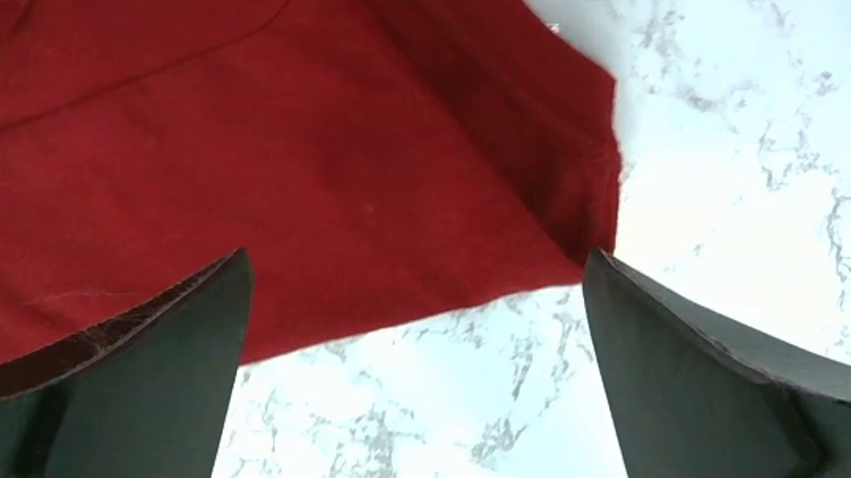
Measured from the fingertips, the red cloth at x=234, y=30 is 9 centimetres away.
